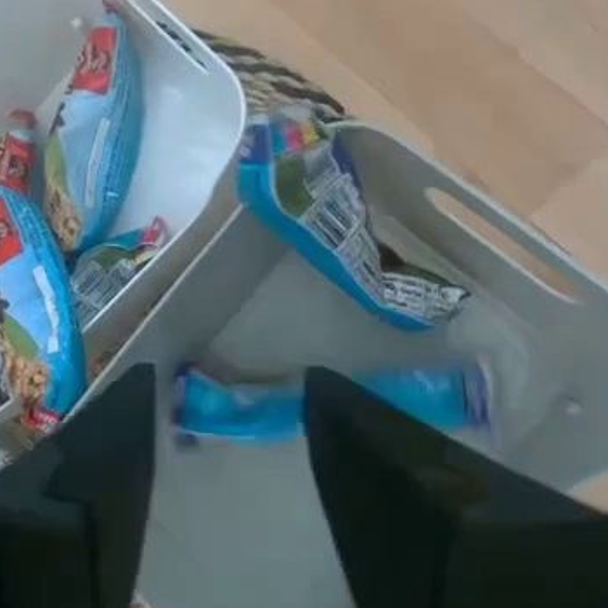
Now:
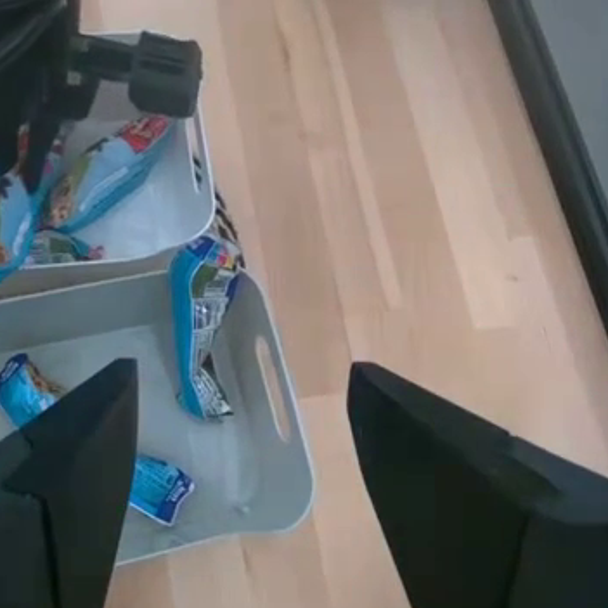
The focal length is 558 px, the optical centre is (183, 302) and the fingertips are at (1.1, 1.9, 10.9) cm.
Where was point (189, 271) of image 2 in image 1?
[265, 188]
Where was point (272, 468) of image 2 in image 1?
[575, 337]
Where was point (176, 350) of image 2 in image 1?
[330, 280]
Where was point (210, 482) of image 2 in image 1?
[499, 375]
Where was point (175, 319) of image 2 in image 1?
[299, 251]
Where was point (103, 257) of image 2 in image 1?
[165, 230]
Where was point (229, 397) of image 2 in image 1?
[451, 278]
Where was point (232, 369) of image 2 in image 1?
[429, 246]
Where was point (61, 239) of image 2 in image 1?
[104, 251]
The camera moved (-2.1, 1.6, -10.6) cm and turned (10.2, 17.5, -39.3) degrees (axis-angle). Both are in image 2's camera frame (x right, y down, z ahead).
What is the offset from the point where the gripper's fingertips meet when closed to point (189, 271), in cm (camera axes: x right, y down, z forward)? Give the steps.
In image 1: (265, 188)
Lens distortion: small
With the camera's turn undone = (265, 188) rotated by (-10.2, -17.5, 39.3) degrees = (126, 302)
Disparity in x = 126 - 189 = -63 px
Pixels from centre = 126 - 183 = -57 px
Depth = (focal length * move right - pixels from centre * move ahead) / disparity = (558 * (-2.1) - (-57) * (-10.6)) / (-63) = (-1171.8 - 604.2) / (-63) = -1776 / (-63) = 28.2 cm
Right of the camera = (x - centre x) * depth / focal length = (189 - 183) * 28.2 / 558 = 0.3 cm
Down from the camera = (y - centre y) * depth / focal length = (271 - 302) * 28.2 / 558 = -1.6 cm
From the fingertips = (right, down, depth) - fingertips = (0.3, -1.6, 28.2) - (1.1, 1.9, 10.9) = (-0.8, -3.5, 17.3) cm
Would closing now pinch that exact spot? no
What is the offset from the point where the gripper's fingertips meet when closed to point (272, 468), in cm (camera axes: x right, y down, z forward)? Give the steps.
In image 1: (575, 337)
Lens distortion: small
With the camera's turn undone = (575, 337) rotated by (-10.2, -17.5, 39.3) degrees = (257, 593)
Disparity in y = 593 - 468 = 125 px
Pixels from centre = 593 - 302 = 291 px
Depth = (focal length * move down - pixels from centre * move ahead) / disparity = (558 * 1.6 - 291 * (-10.6)) / 125 = (892.8 - (-3084.6)) / 125 = 3977.4 / 125 = 31.8 cm
Right of the camera = (x - centre x) * depth / focal length = (272 - 183) * 31.8 / 558 = 5.1 cm
Down from the camera = (y - centre y) * depth / focal length = (468 - 302) * 31.8 / 558 = 9.5 cm
From the fingertips = (right, down, depth) - fingertips = (5.1, 9.5, 31.8) - (1.1, 1.9, 10.9) = (4.0, 7.6, 20.9) cm
Would closing now pinch that exact spot? no
